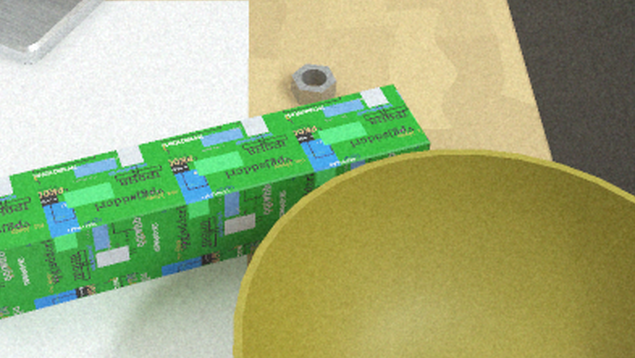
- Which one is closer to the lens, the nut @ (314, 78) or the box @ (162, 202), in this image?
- the box
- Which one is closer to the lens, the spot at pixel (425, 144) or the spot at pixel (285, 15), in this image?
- the spot at pixel (425, 144)
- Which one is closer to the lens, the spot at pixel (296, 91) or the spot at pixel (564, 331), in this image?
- the spot at pixel (564, 331)
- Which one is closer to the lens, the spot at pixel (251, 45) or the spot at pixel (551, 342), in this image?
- the spot at pixel (551, 342)
